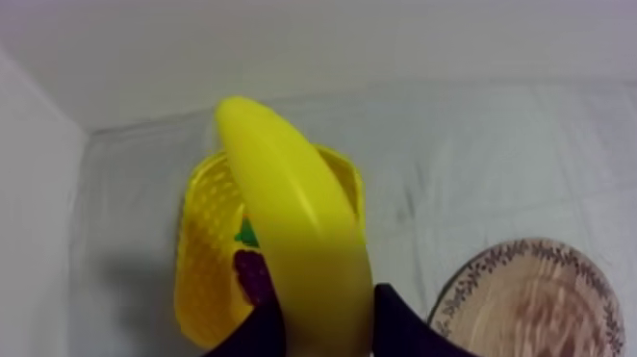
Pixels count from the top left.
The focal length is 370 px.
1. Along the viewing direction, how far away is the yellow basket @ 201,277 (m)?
Around 0.370 meters.
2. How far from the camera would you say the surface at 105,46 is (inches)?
Around 16.1 inches.
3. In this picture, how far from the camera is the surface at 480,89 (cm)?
Around 55.2 centimeters.
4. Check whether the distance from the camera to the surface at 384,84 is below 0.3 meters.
No.
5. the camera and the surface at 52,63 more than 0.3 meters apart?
Yes.
